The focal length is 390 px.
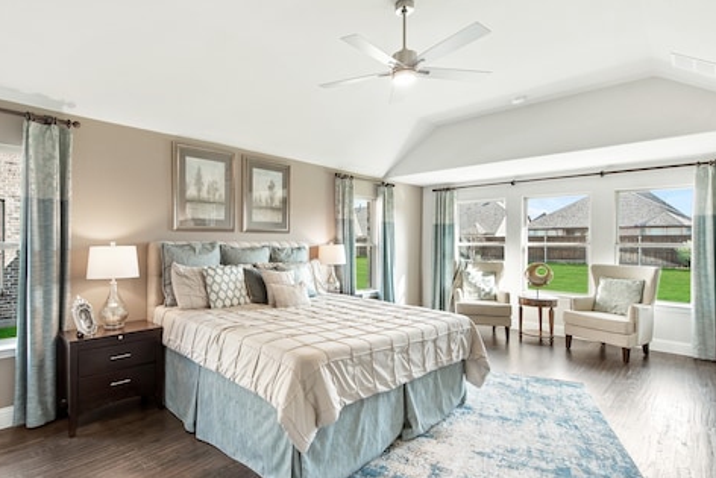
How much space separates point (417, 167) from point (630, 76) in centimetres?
253

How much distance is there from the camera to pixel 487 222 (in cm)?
685

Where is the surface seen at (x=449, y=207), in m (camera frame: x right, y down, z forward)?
(1.51, -0.55, 6.88)

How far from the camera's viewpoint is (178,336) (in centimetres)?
283

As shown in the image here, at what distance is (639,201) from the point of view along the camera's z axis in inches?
223

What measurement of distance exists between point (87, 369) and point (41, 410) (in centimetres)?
54

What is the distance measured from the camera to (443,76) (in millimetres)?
2758

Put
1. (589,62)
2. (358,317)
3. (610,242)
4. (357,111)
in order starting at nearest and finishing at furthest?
(358,317) < (589,62) < (357,111) < (610,242)

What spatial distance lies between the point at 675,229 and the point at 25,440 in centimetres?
719

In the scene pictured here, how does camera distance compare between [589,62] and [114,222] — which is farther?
[589,62]

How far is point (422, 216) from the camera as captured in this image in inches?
286

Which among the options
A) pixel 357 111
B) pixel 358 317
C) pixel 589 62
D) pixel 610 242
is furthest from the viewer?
pixel 610 242

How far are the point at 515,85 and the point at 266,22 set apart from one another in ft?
9.02

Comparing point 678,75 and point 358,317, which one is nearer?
point 358,317

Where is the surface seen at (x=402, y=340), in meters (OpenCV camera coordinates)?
(0.27, 0.67, 2.60)

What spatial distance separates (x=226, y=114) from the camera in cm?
370

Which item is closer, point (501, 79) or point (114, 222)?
point (114, 222)

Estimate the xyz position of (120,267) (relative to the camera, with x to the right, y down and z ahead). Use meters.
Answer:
(-1.86, 0.22, 2.80)

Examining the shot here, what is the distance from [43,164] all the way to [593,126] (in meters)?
5.23

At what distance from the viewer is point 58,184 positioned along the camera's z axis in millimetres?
2696

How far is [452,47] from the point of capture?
232 centimetres

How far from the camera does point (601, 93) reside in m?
4.42

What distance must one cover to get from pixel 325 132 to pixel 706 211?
177 inches
